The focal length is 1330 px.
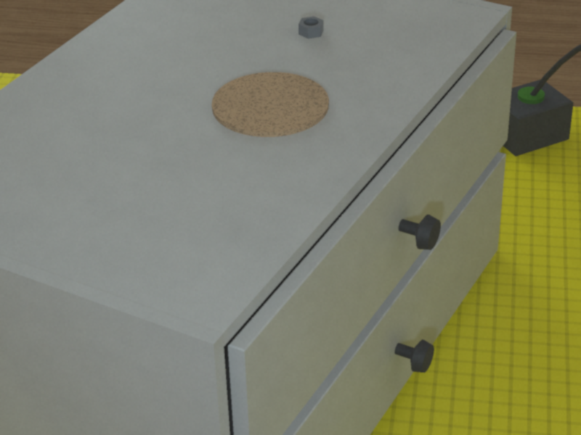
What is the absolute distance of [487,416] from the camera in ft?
3.698

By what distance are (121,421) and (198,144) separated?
218 millimetres

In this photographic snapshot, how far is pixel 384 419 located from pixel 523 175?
0.400 metres

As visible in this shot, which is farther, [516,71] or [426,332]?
[516,71]

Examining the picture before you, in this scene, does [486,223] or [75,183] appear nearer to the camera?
[75,183]

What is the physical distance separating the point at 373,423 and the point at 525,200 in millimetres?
383

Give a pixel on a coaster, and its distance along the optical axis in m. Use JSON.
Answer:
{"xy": [270, 104], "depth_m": 1.031}

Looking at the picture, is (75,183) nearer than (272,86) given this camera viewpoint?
Yes

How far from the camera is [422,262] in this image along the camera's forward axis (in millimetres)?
1098

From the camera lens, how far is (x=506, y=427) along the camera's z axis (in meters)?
1.116

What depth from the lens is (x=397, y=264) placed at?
3.415 ft

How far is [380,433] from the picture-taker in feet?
3.656

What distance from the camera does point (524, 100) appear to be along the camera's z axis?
1438mm

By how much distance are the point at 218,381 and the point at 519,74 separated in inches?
87.13

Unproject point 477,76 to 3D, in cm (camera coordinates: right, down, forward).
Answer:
(15.4, -11.6, 109.3)

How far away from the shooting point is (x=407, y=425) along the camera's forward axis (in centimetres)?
112.0

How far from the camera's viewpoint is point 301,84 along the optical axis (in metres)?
1.055

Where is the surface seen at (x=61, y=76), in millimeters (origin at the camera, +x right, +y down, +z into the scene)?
(-186, -115, 1082)
